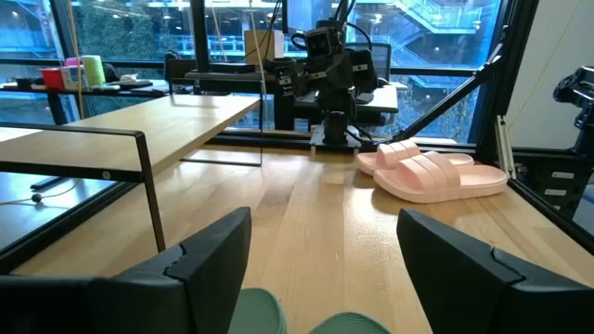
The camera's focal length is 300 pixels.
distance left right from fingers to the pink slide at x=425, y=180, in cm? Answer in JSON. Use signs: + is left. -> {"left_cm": -19.9}
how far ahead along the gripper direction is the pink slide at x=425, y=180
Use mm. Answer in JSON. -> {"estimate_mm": 370}
